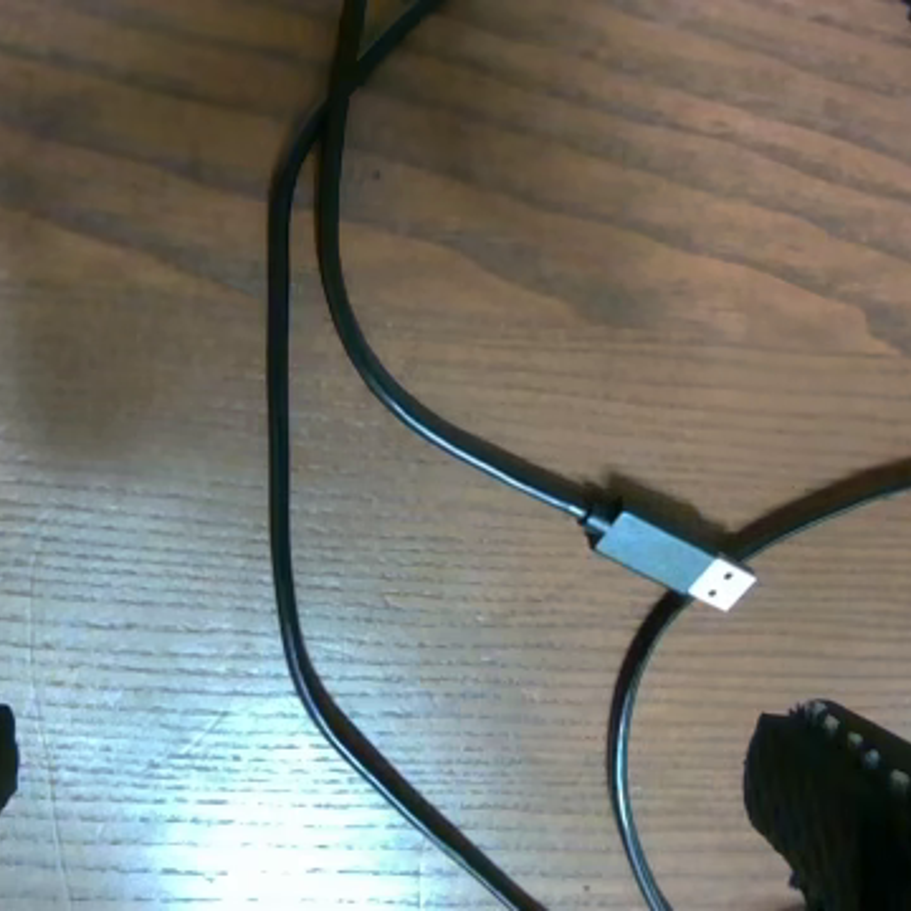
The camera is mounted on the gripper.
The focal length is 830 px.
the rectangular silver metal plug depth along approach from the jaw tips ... 0.10 m
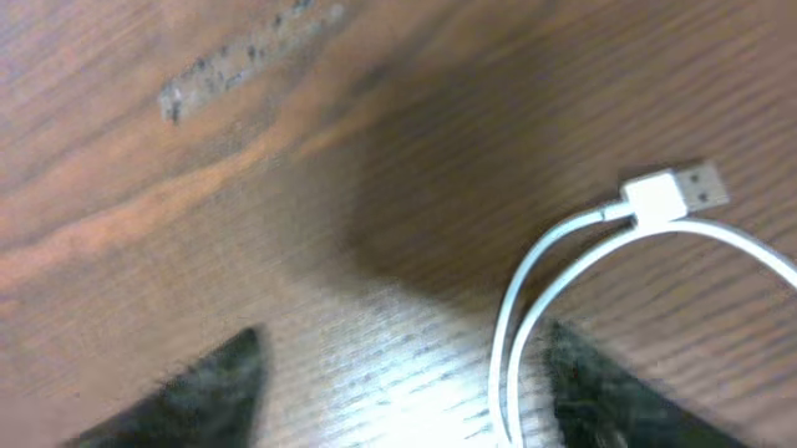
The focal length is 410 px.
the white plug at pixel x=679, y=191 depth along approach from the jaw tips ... 0.04 m
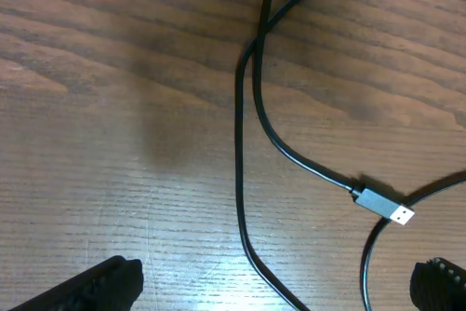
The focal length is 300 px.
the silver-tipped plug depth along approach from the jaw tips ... 0.10 m
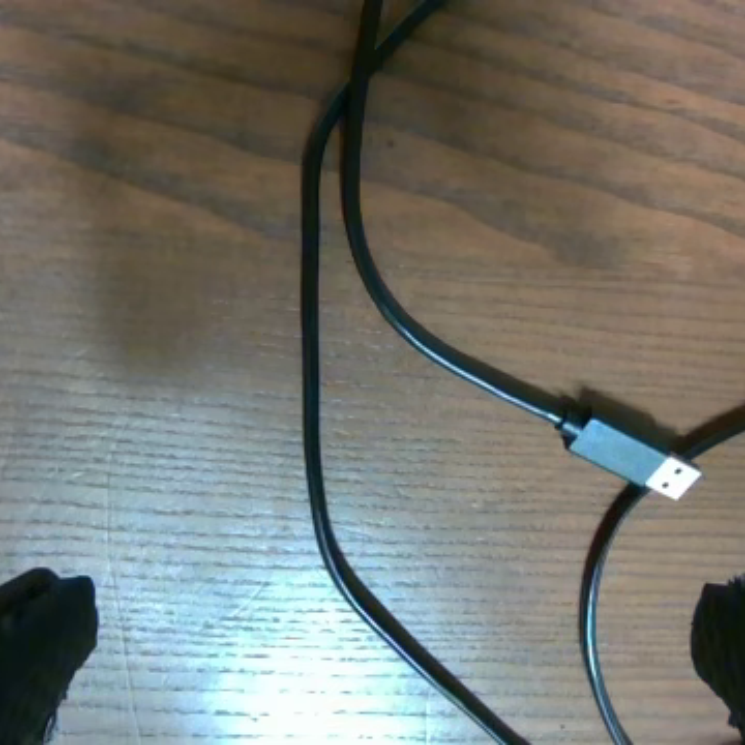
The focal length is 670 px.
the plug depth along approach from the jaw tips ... 0.10 m
